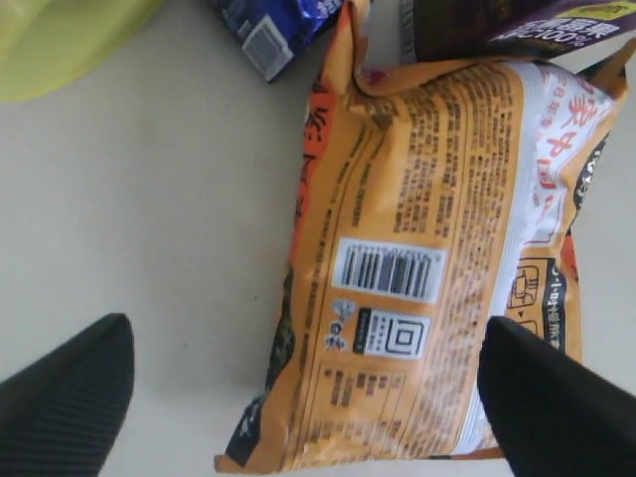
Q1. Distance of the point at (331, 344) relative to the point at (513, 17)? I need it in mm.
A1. 113 mm

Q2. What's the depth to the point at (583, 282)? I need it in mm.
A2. The point at (583, 282) sits about 236 mm away.

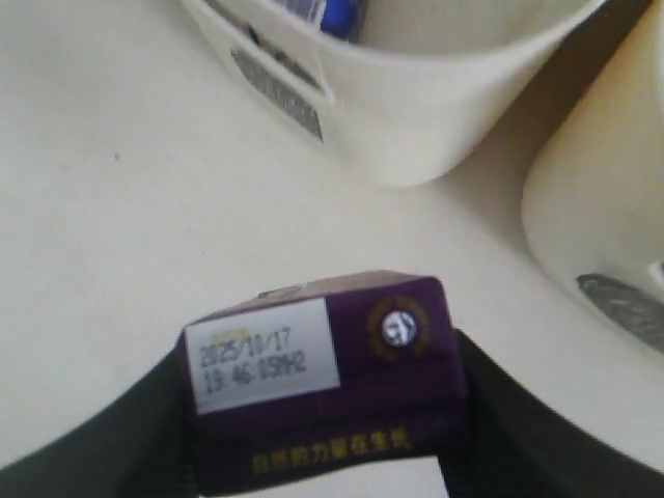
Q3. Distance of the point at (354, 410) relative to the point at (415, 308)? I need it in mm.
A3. 19 mm

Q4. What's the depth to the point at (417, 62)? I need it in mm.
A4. The point at (417, 62) sits about 118 mm away.

